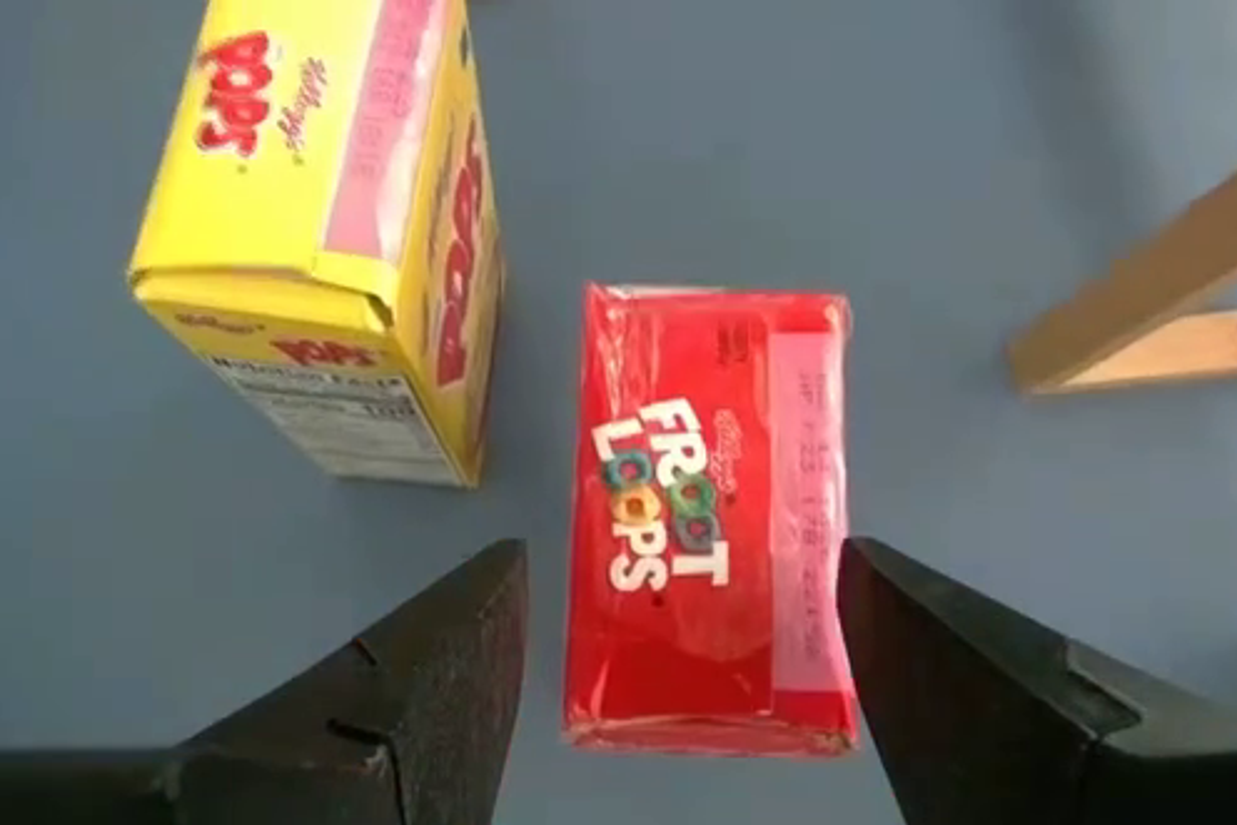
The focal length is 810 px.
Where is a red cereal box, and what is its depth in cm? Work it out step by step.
Position in the image: (707, 669)
Edge pixels: (707, 751), (729, 293)
Apparent size = √((729 − 707)² + (751 − 293)²) = 459 px
Physical size ≈ 6.5 cm
Depth = focal length × physical size ÷ apparent size = 810 × 6.5 ÷ 459 = 11.5 cm
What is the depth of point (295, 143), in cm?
12.3
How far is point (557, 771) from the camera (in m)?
0.215
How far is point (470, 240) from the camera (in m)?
0.181
